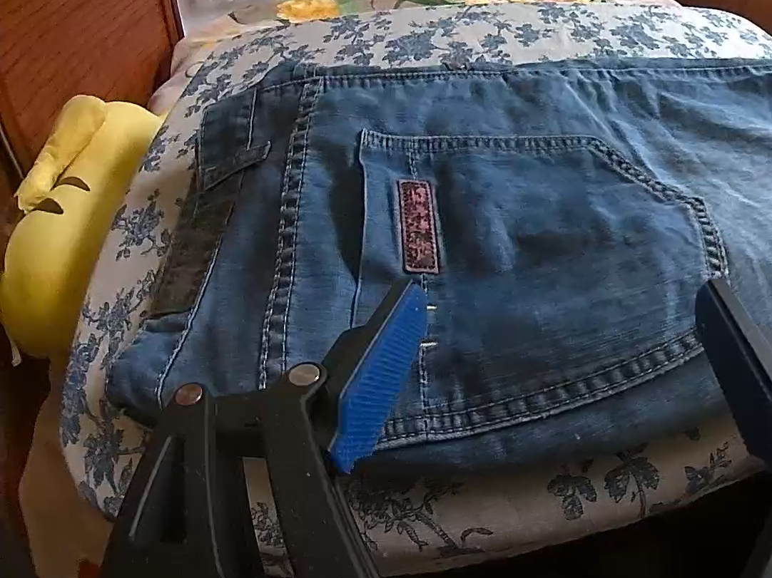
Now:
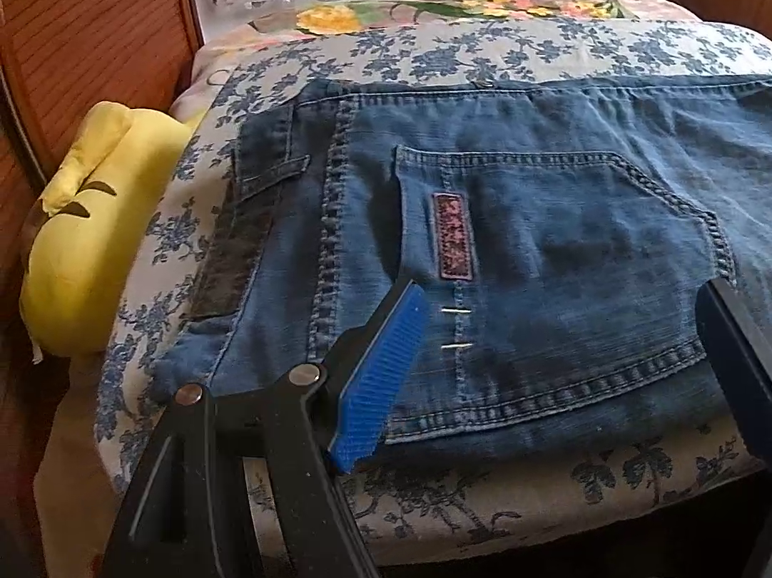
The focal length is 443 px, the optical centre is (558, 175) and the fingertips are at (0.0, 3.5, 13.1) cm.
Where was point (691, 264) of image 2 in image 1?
[678, 253]
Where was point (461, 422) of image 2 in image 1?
[423, 430]
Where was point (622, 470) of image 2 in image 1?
[604, 481]
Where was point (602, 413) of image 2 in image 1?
[581, 420]
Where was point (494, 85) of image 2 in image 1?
[468, 67]
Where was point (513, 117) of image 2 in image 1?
[486, 99]
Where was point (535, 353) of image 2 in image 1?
[506, 352]
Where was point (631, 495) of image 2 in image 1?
[614, 509]
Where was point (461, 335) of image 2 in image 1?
[427, 333]
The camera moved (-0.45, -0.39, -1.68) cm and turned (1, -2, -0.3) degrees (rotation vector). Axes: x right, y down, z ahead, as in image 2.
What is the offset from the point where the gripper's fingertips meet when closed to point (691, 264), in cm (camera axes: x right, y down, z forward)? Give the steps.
Match in image 1: (678, 253)
Lens distortion: small
Without the rotation = (678, 253) rotated by (-1, 2, 0.3) degrees = (695, 263)
Shift in x = 695 - 691 = 4 px, too small to triangulate
Depth ≈ 19.7 cm
Right of the camera ≈ 6.2 cm
Down from the camera ≈ 4.1 cm
Offset = (right, down, depth) - fingertips = (6.2, 4.1, 19.7) - (0.0, 3.5, 13.1) = (6.2, 0.6, 6.6) cm
If I closed now, would that point be between the fingertips? no
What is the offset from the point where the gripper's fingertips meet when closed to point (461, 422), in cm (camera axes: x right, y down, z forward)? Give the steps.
Match in image 1: (423, 430)
Lens distortion: too large to triangulate
Depth ≈ 13.8 cm
Right of the camera ≈ -3.5 cm
Down from the camera ≈ 8.8 cm
Offset = (right, down, depth) - fingertips = (-3.5, 8.8, 13.8) - (0.0, 3.5, 13.1) = (-3.5, 5.3, 0.7) cm
If I closed now, would that point be between the fingertips? no
